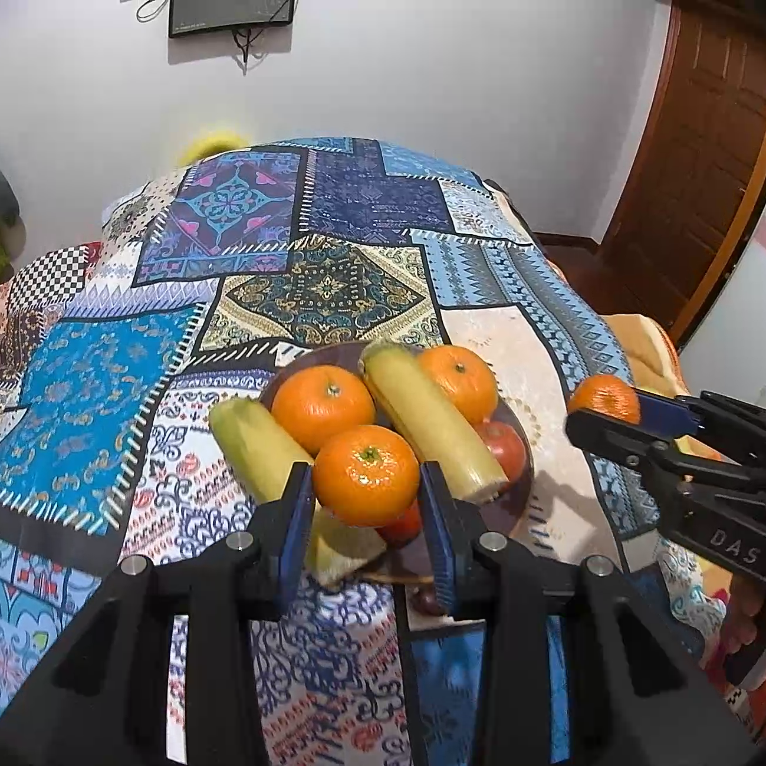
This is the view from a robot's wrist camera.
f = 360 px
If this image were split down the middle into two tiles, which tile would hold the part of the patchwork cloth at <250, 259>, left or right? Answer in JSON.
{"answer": "left"}

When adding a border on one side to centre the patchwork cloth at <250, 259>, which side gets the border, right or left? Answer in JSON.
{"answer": "left"}

